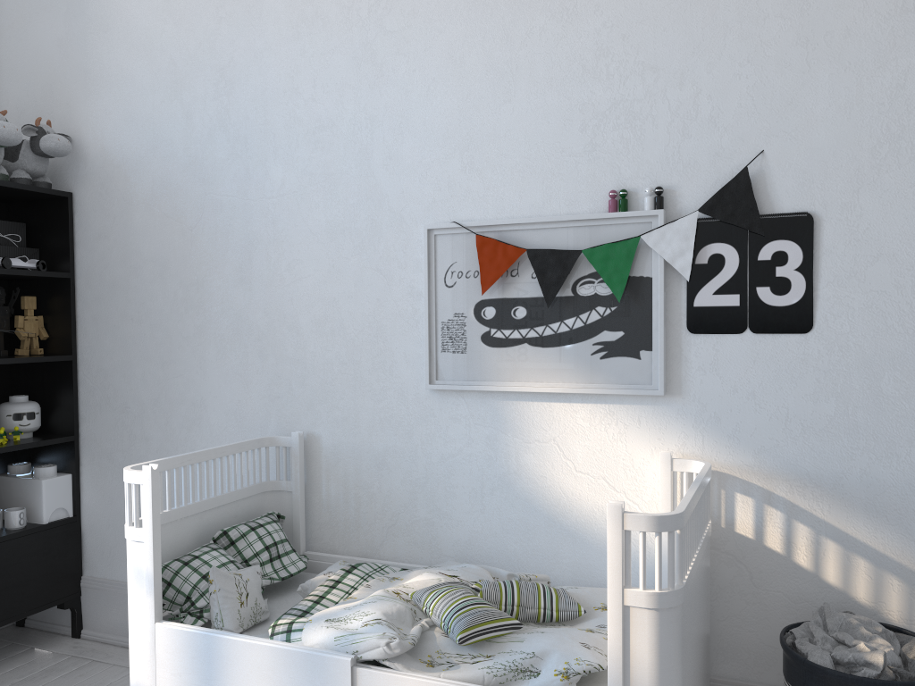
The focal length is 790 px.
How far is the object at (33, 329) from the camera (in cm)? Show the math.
Endpoints: (31, 296), (32, 355)
Real span ≈ 22.2 cm
Span in the image = √((32 - 31)² + (355 - 296)²) = 59 px
Depth = focal length × real span / span in the image = 790 × 22.2 / 59 = 297.3 cm
